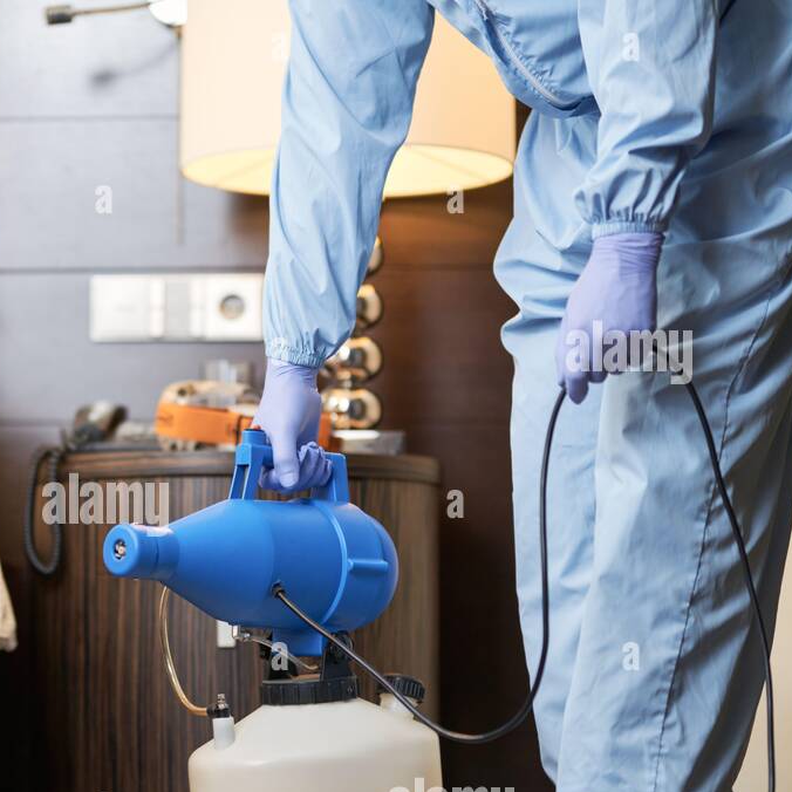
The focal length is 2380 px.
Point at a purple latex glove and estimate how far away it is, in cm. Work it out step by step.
Pixel: (607, 309)
Edge pixels: (568, 396), (640, 233)
Size in pixels = √((640 - 568)² + (396 - 233)²) = 178 px
Physical size ≈ 19.0 cm
Distance from the camera = focal length · physical size / size in pixels = 2380 · 19.0 / 178 = 254.0 cm
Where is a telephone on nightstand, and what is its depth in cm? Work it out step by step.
Pixel: (74, 439)
Edge pixels: (27, 558), (111, 401)
Size in pixels = √((111 - 27)² + (558 - 401)²) = 178 px
Physical size ≈ 28.0 cm
Distance from the camera = focal length · physical size / size in pixels = 2380 · 28.0 / 178 = 374.4 cm
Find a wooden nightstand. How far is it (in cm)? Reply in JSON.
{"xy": [145, 716], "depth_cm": 342.4}
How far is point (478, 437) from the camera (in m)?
3.95
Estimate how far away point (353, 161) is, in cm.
285.4
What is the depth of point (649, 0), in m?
2.53
